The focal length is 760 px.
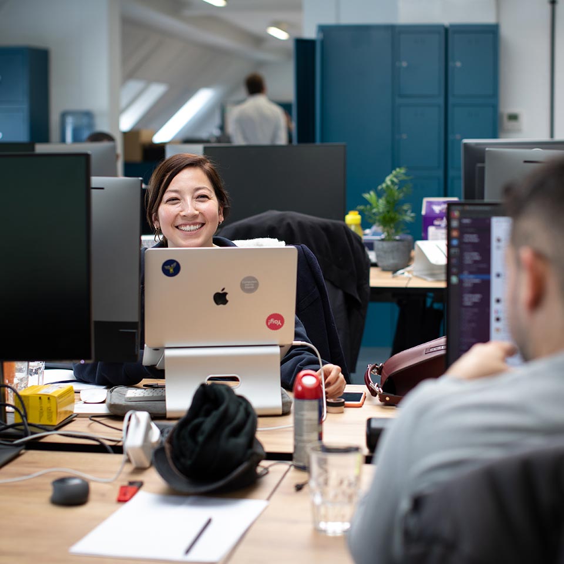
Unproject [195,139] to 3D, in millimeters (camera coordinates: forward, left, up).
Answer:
(11867, 1343, 2223)

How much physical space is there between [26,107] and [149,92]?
5533 mm

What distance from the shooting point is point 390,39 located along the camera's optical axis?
5.54m

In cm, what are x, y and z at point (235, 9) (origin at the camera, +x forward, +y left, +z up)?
(999, 61, 358)

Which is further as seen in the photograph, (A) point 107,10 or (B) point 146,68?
(B) point 146,68

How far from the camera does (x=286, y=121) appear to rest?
28.7 feet

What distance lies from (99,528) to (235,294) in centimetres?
62

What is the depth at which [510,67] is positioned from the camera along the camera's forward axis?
5.79 metres

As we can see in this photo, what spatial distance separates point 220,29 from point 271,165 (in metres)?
8.60

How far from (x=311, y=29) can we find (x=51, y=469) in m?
5.82

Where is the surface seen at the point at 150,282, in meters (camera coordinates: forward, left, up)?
(1.57, 0.27, 0.00)

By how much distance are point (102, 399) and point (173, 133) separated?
13.9 m

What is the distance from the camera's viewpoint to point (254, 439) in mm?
1274

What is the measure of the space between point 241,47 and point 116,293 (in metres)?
11.9

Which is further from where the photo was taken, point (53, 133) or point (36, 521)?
point (53, 133)

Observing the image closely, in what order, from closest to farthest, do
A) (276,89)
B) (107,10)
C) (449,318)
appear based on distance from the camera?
(449,318)
(107,10)
(276,89)

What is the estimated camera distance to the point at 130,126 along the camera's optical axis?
44.2 feet

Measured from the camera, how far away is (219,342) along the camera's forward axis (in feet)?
5.28

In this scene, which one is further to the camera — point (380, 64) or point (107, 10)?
point (107, 10)

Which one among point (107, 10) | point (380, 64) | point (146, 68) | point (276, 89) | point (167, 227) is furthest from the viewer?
point (276, 89)

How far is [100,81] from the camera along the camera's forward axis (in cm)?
811

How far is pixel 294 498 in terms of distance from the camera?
1196 millimetres

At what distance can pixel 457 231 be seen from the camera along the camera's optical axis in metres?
1.33
